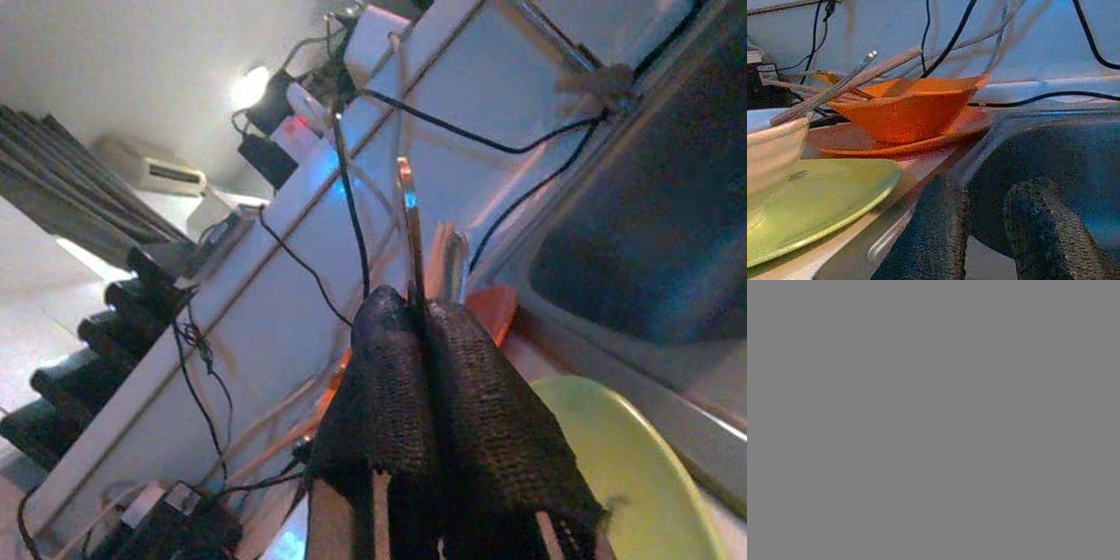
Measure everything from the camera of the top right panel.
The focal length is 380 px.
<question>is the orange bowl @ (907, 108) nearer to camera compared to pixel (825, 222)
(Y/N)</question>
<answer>N</answer>
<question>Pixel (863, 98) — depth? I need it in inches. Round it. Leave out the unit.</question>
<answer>17</answer>
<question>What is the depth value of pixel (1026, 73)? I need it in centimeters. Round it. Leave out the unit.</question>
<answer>55</answer>
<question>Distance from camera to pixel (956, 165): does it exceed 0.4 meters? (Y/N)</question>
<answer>N</answer>
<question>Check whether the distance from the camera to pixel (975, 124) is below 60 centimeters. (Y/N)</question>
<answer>Y</answer>
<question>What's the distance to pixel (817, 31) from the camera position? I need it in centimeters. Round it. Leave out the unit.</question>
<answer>67</answer>
